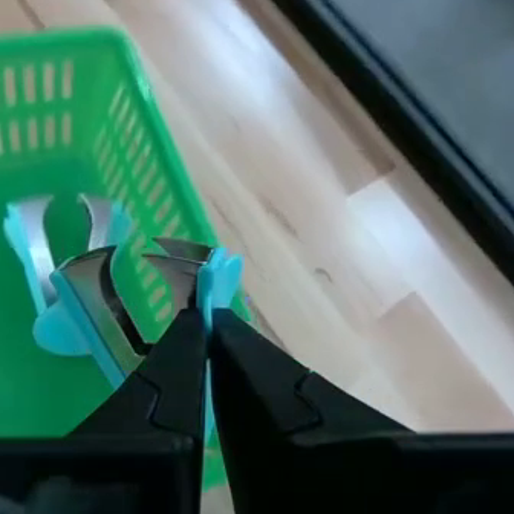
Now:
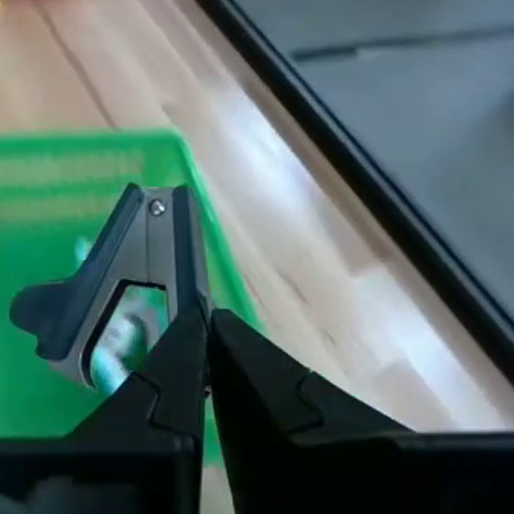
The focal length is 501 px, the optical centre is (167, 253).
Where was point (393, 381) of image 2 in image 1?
[402, 322]
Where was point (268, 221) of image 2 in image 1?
[244, 135]
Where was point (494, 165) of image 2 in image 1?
[477, 44]
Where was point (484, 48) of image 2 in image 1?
out of view
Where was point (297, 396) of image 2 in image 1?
on the gripper
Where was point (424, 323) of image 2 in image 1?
[433, 245]
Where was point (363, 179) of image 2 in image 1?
[357, 73]
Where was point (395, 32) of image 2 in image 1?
out of view
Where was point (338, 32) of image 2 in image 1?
out of view
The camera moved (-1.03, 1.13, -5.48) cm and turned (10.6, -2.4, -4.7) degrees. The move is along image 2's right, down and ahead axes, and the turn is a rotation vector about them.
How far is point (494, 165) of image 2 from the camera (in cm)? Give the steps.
In image 1: (477, 44)
Lens distortion: small
Corrected for the turn = (477, 44) rotated by (-10.6, 2.4, 4.7) degrees = (501, 168)
Disparity in x = 501 - 494 = 7 px, too small to triangulate
Depth ≈ 187.6 cm
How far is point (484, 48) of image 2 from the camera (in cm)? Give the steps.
In image 1: out of view, so can't triangulate
Depth ≈ 240.4 cm
